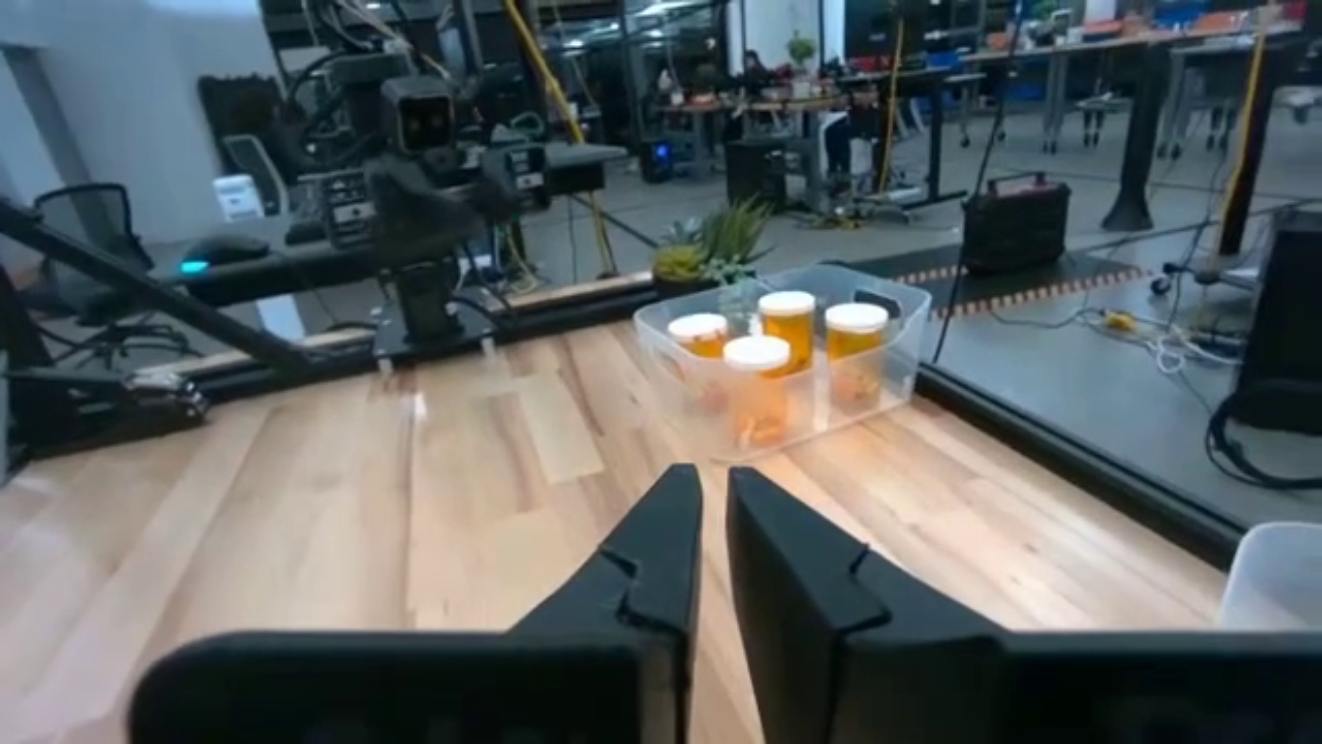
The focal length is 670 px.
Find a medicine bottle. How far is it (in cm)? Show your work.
Location: (754, 352)
Opposite edges: (757, 337), (757, 447)
Span in the image = 447 - 337 = 110 px
Actual span ≈ 7.6 cm
Depth = focal length × actual span / span in the image = 670 × 7.6 / 110 = 46.3 cm
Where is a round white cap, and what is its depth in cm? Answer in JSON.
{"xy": [781, 302], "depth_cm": 54.3}
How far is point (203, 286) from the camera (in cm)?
98.3
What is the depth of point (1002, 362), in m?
2.538
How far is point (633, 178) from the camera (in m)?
6.541
